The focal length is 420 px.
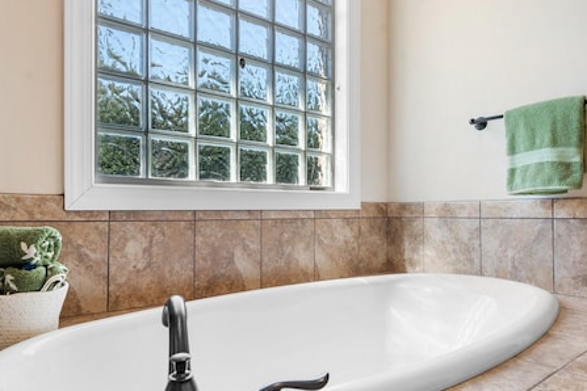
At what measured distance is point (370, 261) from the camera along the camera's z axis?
2.18 m

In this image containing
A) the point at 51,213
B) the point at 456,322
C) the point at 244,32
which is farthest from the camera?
the point at 244,32

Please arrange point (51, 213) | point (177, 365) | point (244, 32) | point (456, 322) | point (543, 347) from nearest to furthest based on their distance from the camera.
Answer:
point (177, 365)
point (543, 347)
point (51, 213)
point (456, 322)
point (244, 32)

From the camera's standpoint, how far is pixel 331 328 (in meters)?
1.60

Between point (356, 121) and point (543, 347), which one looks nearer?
point (543, 347)

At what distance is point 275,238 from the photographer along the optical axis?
1.81m

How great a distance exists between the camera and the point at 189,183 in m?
1.69

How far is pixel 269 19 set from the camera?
2000mm

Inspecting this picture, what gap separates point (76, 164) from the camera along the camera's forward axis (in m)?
1.36

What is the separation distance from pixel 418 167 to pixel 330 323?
98 centimetres

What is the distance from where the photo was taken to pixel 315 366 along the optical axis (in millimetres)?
1507

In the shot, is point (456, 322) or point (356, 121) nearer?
point (456, 322)

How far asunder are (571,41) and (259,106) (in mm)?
1300

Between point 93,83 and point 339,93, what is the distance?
1.20m

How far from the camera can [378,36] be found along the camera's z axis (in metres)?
2.31

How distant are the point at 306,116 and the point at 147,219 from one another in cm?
98

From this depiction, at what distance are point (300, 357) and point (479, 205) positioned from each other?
106cm

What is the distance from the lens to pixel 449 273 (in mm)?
1949

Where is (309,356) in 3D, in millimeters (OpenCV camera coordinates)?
(59, 593, 1506)

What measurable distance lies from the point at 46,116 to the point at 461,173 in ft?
5.55

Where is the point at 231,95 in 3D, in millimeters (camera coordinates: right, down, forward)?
(-266, -435, 1840)

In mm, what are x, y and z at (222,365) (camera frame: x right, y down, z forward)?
(-227, 549, 1327)
